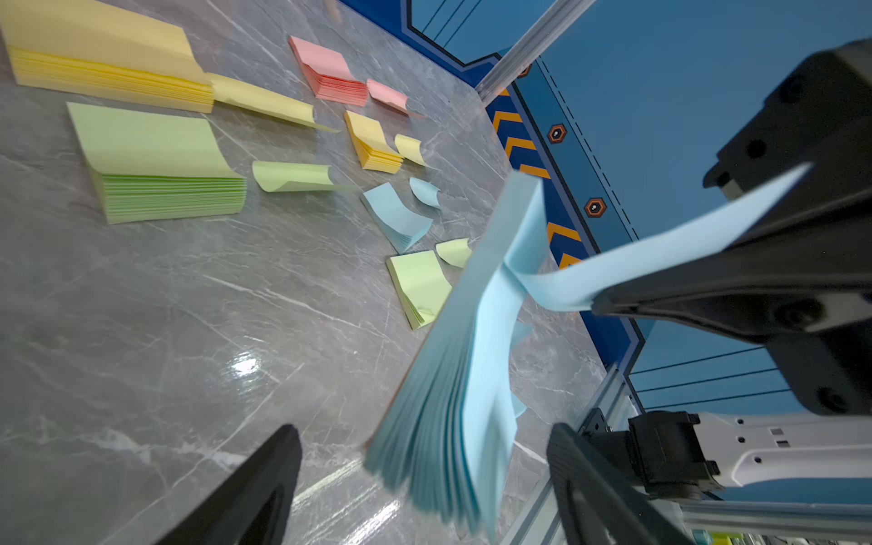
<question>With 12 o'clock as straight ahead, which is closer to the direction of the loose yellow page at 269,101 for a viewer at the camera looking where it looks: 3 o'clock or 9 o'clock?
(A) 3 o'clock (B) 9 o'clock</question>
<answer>B</answer>
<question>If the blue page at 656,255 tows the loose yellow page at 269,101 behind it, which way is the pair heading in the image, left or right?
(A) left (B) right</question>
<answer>B</answer>
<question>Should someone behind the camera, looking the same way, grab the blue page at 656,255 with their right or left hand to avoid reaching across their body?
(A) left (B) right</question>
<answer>B</answer>
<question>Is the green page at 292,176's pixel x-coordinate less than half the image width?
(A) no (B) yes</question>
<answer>B</answer>
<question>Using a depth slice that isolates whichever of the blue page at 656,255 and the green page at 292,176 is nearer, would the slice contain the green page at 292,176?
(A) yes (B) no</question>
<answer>B</answer>
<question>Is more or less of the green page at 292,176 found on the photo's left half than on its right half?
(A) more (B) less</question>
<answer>A</answer>
